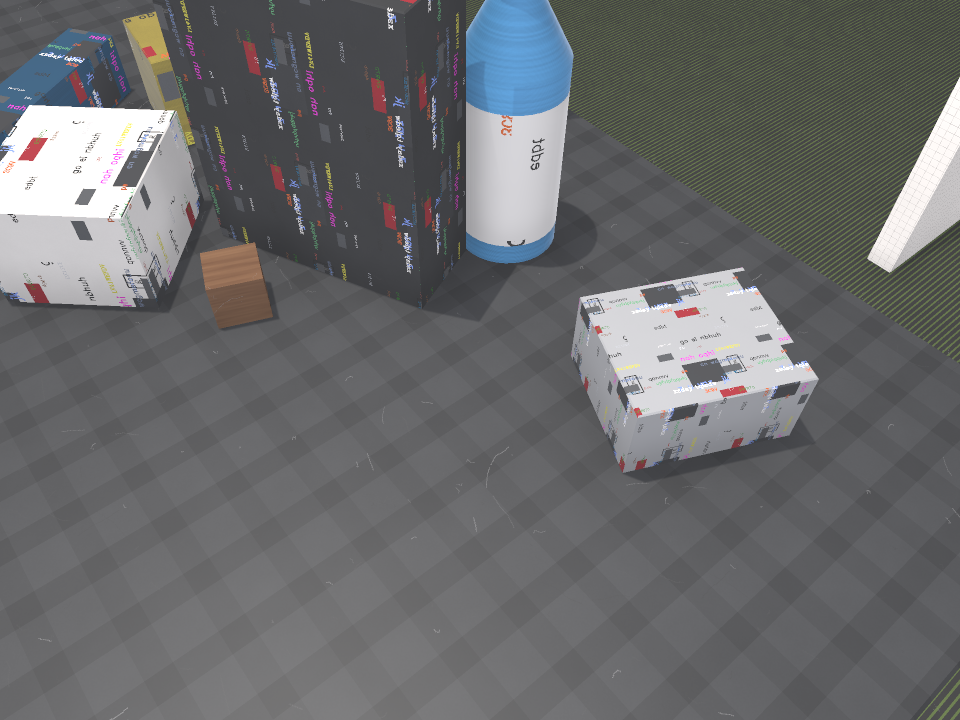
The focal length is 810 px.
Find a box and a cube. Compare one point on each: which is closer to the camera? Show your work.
Box: pixel (688, 368), depth: about 41.6 cm
Cube: pixel (235, 285), depth: about 47.7 cm
Compare the depths: 41.6 < 47.7
Closer: box
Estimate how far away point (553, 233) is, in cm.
55.0
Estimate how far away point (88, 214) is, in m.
0.454
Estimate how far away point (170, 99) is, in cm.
58.6
